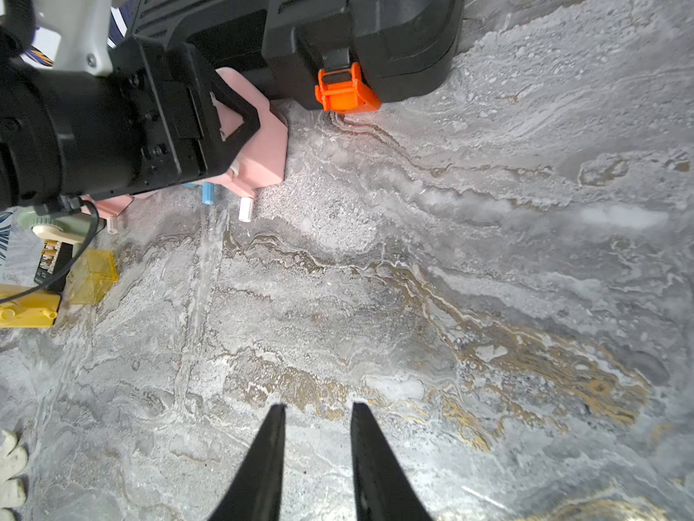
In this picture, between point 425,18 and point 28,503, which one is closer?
point 425,18

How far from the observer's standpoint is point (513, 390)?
0.575ft

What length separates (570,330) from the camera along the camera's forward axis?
17.0cm

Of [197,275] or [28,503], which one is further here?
[28,503]

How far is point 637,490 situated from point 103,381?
1.530 feet

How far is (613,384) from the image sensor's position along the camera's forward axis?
0.160 meters

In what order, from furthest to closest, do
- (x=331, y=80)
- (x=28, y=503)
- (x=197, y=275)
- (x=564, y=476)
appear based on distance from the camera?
(x=28, y=503)
(x=197, y=275)
(x=331, y=80)
(x=564, y=476)

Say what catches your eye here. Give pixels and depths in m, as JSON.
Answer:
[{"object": "yellow translucent tray", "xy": [92, 277], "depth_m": 0.334}, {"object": "orange latch", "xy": [345, 90], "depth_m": 0.209}]

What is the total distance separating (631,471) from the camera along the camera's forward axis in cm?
15.2

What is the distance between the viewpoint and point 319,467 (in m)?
0.211

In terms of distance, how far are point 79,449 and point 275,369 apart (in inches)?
12.00

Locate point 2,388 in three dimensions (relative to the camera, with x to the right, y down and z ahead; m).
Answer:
(-0.579, 0.201, 0.441)

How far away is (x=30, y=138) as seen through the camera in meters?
0.128

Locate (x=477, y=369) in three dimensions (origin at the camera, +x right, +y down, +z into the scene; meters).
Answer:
(0.077, 0.060, 0.184)

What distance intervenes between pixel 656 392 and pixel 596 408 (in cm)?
2.5

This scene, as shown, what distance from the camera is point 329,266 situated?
9.28 inches

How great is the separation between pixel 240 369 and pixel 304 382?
0.221 ft

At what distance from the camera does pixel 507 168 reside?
0.197 metres
